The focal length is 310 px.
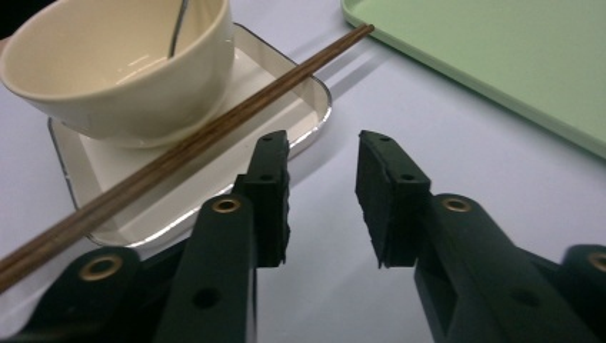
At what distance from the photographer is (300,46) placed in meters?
0.247

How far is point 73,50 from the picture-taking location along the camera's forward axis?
7.72 inches

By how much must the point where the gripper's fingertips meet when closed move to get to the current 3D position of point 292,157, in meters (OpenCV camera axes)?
(-0.011, -0.004, 0.076)

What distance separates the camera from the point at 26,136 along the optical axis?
0.745 feet

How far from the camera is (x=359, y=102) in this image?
20.4 centimetres

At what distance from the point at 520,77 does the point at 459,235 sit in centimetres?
18.4

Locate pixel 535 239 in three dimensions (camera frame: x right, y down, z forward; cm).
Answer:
(10.6, 3.1, 14.0)

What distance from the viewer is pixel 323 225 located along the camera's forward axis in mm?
158

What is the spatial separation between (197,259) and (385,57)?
8.30 inches

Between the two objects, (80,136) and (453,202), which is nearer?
(453,202)

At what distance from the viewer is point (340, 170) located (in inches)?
6.88

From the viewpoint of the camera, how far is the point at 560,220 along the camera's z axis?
143 mm

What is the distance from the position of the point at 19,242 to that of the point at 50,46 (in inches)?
4.58

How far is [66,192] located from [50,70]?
0.073m

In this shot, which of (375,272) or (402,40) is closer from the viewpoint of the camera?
(375,272)

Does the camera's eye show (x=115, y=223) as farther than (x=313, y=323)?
Yes

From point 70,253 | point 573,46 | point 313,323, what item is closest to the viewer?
point 313,323

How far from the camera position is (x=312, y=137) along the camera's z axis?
18.3 centimetres

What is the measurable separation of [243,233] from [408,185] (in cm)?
4.2

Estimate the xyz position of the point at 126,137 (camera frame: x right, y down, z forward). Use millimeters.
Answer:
(-95, -18, 165)

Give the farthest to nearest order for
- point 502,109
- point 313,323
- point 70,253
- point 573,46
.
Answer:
point 573,46 → point 502,109 → point 70,253 → point 313,323

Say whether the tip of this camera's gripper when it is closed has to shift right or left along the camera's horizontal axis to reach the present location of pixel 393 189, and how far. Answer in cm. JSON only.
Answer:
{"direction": "right", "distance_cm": 1.8}

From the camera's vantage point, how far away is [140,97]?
14.1 centimetres

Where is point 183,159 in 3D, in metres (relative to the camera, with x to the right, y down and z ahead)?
(-0.063, -0.007, 0.164)

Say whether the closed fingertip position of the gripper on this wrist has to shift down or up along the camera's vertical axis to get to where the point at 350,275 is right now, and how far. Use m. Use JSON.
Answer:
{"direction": "down", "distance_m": 0.052}

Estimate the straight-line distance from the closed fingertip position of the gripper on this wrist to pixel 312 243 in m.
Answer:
0.060

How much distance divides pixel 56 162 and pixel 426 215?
23.7cm
